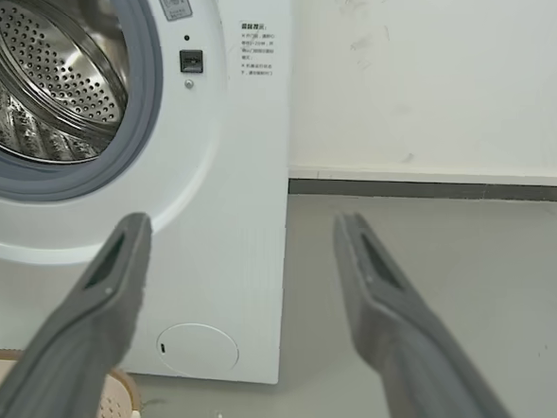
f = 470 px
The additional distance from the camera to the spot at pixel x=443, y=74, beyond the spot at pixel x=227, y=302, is 43.9 cm.
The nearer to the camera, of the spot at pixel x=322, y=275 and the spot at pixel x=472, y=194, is the spot at pixel x=322, y=275.
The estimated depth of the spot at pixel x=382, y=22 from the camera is 98.2 cm.
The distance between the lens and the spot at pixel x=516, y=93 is 105.3 cm.
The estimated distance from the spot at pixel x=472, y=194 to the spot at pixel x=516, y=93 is 25.3 cm.
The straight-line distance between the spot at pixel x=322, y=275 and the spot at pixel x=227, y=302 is 37.1 cm.
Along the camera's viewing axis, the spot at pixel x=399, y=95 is 105.8 cm out.
